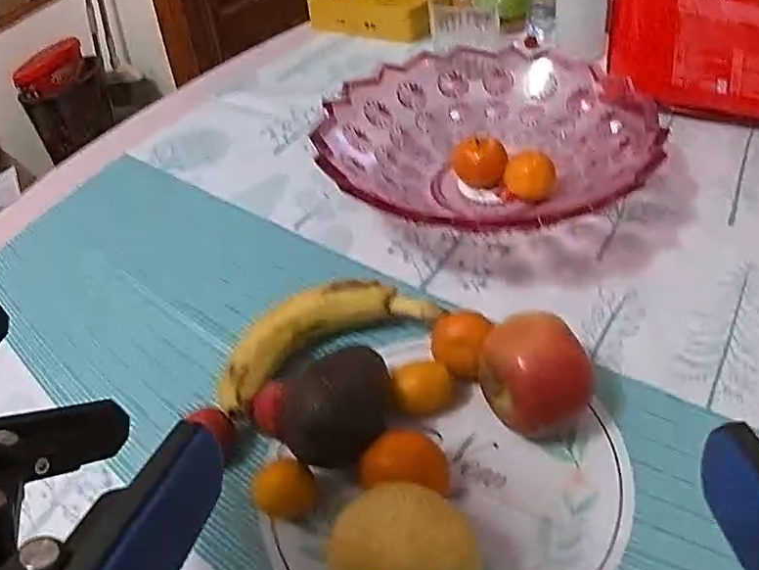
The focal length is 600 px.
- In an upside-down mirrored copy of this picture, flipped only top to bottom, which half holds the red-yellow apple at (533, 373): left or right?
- Right
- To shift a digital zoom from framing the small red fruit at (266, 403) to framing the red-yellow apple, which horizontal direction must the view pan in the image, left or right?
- Right
